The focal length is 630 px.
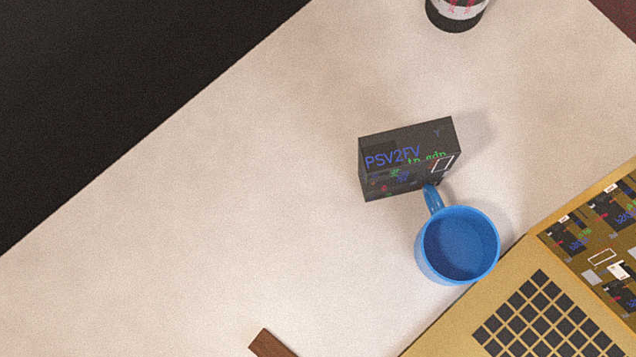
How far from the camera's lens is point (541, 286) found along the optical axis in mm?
729

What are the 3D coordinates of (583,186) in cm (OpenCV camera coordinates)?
(31.9, 1.0, 76.0)

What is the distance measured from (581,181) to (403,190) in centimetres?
21.6

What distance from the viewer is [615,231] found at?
0.63 metres

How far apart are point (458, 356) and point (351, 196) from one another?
22.2 centimetres

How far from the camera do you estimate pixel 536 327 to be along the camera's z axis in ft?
2.36

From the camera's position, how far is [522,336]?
2.357ft

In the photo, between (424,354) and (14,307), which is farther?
(14,307)

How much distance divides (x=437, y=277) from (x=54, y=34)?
0.53 m

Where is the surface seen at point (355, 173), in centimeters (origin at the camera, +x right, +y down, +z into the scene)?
(4.6, -0.7, 78.0)

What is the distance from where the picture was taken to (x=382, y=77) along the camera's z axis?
31.57 inches

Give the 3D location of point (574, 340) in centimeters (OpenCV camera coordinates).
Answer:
(28.9, 18.3, 71.4)

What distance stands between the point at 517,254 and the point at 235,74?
1.350 ft

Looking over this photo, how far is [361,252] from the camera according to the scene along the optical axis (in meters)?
0.76

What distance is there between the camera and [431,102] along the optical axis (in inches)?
31.17

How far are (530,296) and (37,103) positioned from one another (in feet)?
2.21

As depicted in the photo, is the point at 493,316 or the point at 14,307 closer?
the point at 493,316

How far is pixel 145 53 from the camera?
0.94 meters

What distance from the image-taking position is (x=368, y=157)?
605mm

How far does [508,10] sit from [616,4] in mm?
1168
